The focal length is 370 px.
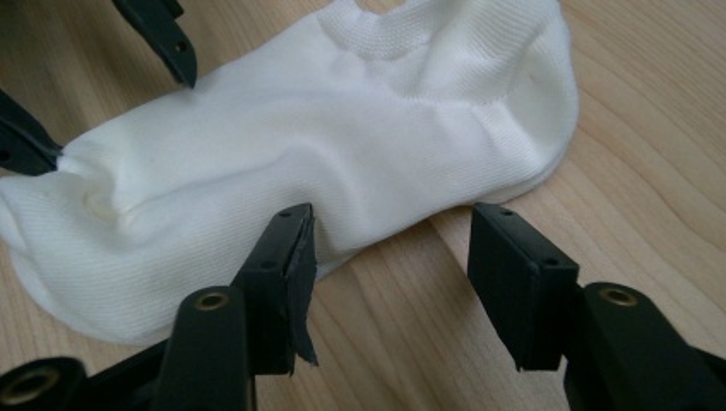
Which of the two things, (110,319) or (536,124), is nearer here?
(110,319)

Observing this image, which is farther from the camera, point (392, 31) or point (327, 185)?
point (392, 31)

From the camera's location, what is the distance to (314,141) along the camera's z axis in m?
0.100

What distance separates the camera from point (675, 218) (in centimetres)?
12.2

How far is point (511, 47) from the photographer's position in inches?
4.11

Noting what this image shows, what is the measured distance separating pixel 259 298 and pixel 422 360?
0.059 meters

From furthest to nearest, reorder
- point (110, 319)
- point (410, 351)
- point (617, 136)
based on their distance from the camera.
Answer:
point (617, 136), point (410, 351), point (110, 319)

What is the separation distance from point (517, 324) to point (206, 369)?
0.174 feet

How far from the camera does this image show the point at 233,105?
105mm

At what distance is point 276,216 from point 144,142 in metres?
0.047

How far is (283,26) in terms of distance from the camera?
0.477 ft

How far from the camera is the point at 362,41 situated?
0.117 m

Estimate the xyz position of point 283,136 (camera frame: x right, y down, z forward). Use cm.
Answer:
(-2.1, -1.9, 10.1)

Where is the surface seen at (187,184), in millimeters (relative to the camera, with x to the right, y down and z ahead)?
(-46, -6, 97)

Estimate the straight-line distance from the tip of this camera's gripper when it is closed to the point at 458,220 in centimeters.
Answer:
2.0

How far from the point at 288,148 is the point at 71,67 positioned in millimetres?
99

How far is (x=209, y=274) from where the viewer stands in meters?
0.089

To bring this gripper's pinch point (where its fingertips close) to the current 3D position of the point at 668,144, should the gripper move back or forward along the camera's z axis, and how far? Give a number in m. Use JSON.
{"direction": "forward", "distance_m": 0.021}

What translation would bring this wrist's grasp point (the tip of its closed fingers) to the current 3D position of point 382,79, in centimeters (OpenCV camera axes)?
(-0.3, -4.5, 0.0)

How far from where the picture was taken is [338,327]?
10.5 centimetres

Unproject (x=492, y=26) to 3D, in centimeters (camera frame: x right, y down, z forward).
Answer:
(3.7, -5.1, 10.5)

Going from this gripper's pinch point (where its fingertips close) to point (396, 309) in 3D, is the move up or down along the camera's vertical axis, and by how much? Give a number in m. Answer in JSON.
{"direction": "down", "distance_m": 0.023}

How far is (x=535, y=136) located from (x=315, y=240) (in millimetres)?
68

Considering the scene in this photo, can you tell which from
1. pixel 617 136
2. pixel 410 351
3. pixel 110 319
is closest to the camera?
pixel 110 319

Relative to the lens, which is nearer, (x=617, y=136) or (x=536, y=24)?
(x=536, y=24)

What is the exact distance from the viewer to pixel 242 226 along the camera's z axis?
0.294 ft
